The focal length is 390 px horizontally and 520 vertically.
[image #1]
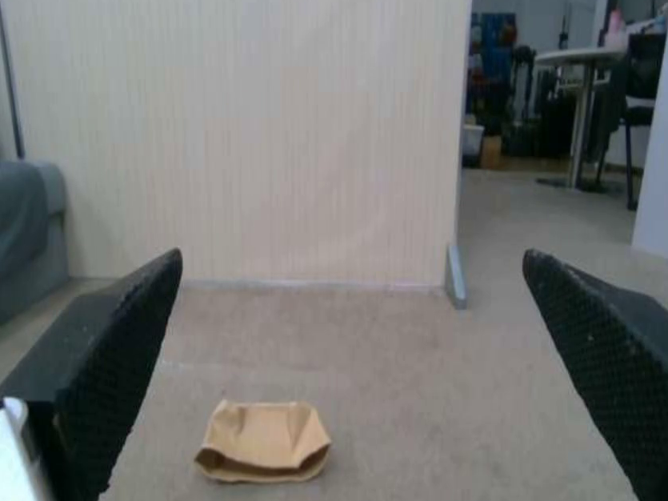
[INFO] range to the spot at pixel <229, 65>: 1105 mm
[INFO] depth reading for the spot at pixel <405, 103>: 1123 mm
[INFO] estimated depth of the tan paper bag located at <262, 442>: 562 mm
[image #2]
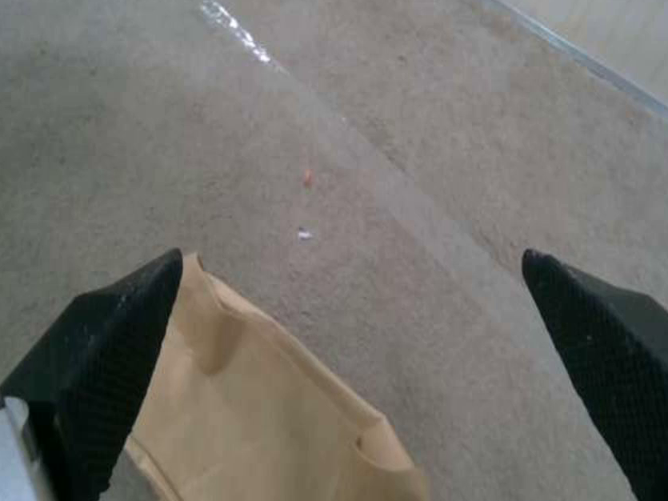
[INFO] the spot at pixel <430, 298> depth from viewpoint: 337 mm
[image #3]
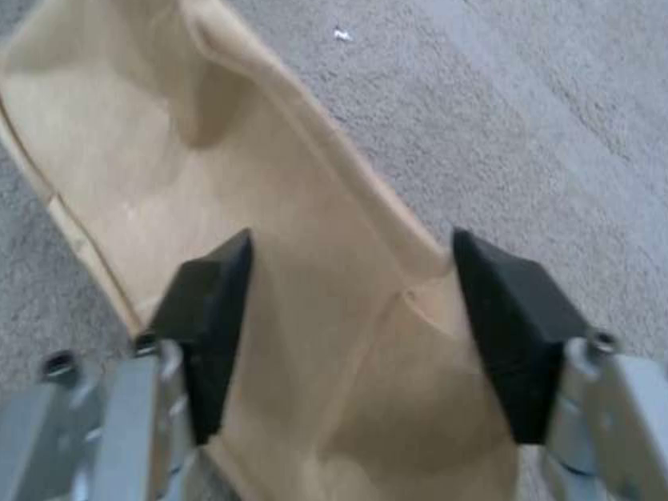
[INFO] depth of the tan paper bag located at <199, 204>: 161 mm
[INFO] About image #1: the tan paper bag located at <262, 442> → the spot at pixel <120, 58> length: 971 mm
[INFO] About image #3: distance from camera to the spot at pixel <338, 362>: 146 mm
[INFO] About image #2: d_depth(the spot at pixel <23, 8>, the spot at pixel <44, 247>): 130 mm
